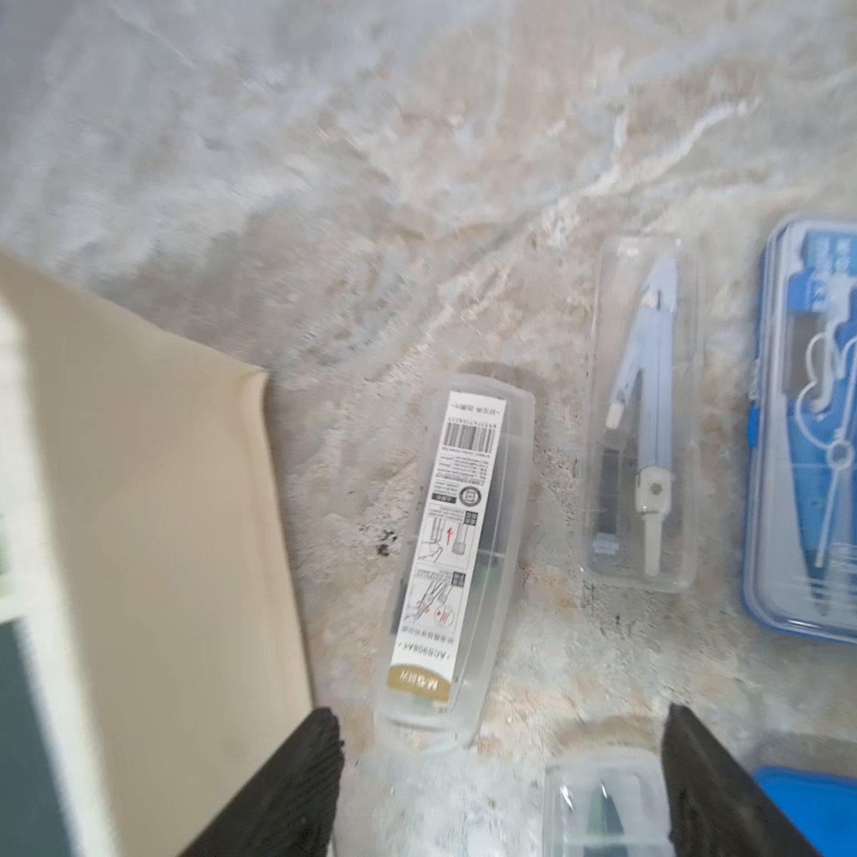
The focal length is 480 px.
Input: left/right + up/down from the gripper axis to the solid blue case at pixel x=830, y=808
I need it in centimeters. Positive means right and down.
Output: (11.1, 8.3)
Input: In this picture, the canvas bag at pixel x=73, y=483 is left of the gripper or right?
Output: left
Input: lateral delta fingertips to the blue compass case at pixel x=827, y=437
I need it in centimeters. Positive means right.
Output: 12.2
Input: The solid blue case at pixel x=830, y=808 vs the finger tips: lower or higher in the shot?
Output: lower
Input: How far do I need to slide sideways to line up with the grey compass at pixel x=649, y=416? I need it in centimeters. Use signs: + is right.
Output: 6.4
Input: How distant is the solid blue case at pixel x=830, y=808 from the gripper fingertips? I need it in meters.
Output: 0.142
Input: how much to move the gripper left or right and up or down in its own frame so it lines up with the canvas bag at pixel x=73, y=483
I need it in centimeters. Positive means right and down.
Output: (-11.2, -2.4)
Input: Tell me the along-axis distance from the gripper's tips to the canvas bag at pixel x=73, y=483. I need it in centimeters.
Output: 4.5
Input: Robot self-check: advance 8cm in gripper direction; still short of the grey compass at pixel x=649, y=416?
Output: yes
